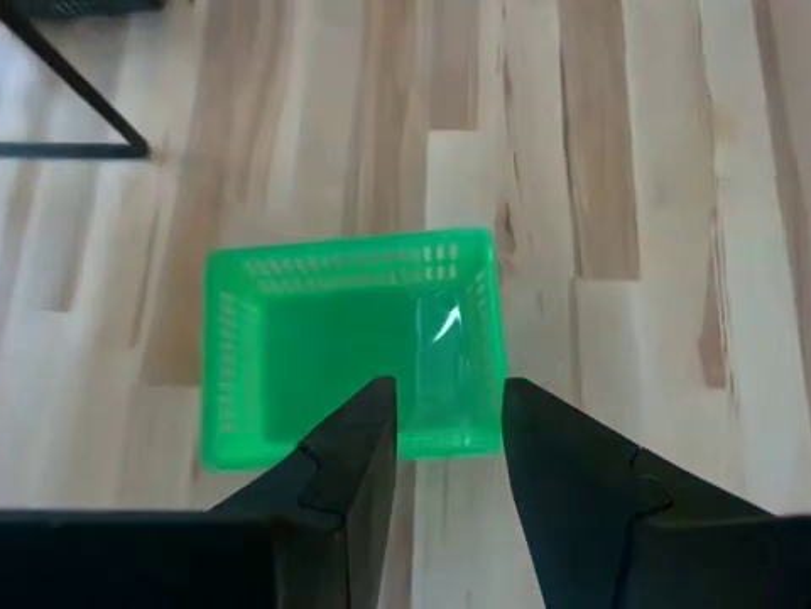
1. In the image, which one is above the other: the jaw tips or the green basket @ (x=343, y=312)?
the green basket @ (x=343, y=312)
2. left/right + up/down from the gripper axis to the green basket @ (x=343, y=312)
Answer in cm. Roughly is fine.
left: 5 and down: 6
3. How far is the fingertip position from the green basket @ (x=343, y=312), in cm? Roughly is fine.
24
